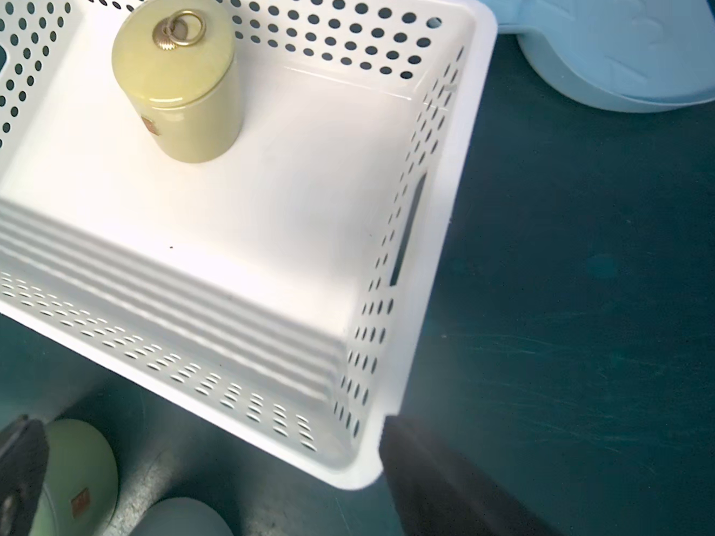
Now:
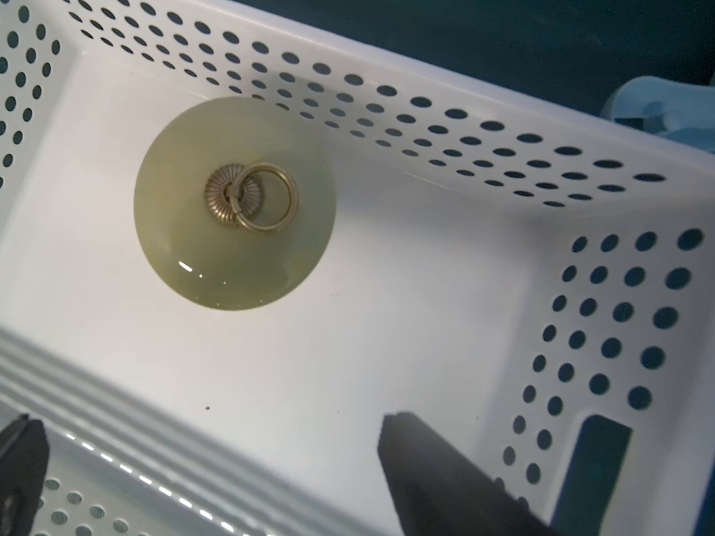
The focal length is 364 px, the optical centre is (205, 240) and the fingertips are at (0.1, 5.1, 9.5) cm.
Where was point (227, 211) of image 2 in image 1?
[167, 41]
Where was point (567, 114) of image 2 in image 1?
out of view
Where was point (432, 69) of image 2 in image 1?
out of view
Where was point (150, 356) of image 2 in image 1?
[131, 214]
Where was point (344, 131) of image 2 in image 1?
[264, 43]
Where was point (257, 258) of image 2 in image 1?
[185, 67]
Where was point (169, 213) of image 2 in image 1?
[137, 58]
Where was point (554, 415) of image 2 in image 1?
[403, 195]
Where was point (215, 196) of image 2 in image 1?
[160, 37]
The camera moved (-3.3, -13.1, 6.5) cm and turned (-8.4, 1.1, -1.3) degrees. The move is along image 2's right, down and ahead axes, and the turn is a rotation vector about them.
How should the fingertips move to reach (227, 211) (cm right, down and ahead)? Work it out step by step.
Match in image 1: (167, 41)
Lens distortion: small, but non-square pixels can throw off triangulation
Estimated depth ≈ 13.3 cm
Right of the camera = (x − centre x) × depth / focal length = (227 − 205) × 13.3 / 364 = 0.8 cm
Down from the camera = (y − centre y) × depth / focal length = (211 − 240) × 13.3 / 364 = -1.1 cm
From the fingertips = (right, down, depth) − fingertips = (0.8, -1.1, 13.3) − (0.1, 5.1, 9.5) = (0.7, -6.2, 3.8) cm
Between the fingers? no
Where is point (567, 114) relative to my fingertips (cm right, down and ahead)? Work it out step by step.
Match in image 1: out of view, so can't triangulate
Estimated depth ≈ 13.3 cm
Right of the camera ≈ 13.3 cm
Down from the camera ≈ -4.3 cm
From the fingertips = (right, down, depth) − fingertips = (13.3, -4.3, 13.3) − (0.1, 5.1, 9.5) = (13.2, -9.4, 3.8) cm
Between the fingers? no
